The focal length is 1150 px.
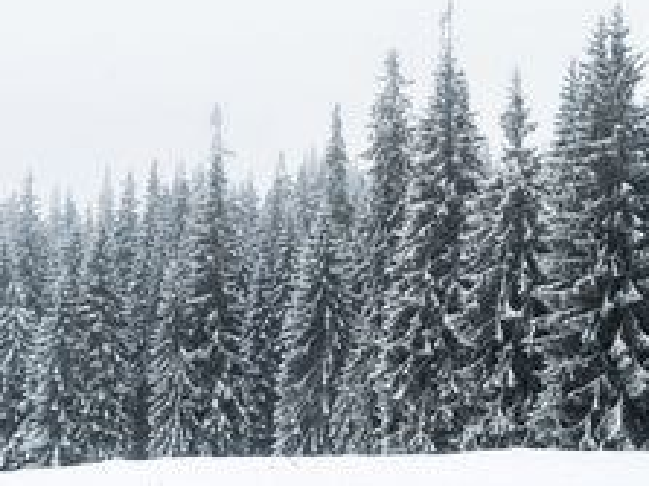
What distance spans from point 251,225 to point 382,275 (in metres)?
37.6

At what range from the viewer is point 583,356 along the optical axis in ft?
105

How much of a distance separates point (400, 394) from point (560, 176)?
900 centimetres

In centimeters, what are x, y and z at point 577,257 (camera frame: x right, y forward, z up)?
(718, 3304, -41)

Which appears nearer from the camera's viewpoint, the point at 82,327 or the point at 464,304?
the point at 464,304

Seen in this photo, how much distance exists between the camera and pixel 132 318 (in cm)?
5955

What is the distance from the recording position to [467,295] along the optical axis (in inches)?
1429

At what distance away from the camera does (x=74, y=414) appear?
5522 cm

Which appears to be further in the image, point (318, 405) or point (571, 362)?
point (318, 405)

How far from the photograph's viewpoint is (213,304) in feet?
172

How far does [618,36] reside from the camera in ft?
110

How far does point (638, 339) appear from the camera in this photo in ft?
101

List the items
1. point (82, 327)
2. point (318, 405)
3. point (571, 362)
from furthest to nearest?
point (82, 327), point (318, 405), point (571, 362)

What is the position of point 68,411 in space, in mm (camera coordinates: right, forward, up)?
(-12316, 55206, -8109)

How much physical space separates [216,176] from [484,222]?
60.4 feet

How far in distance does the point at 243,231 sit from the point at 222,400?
2218 cm

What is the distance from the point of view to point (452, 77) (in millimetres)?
39721

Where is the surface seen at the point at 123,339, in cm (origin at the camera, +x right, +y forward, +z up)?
(-1012, 5787, -483)

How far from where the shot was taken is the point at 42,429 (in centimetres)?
5533

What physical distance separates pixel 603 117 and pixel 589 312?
5.69 meters

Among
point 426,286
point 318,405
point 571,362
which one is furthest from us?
point 318,405

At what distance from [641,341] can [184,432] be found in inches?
997

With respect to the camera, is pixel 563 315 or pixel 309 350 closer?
pixel 563 315
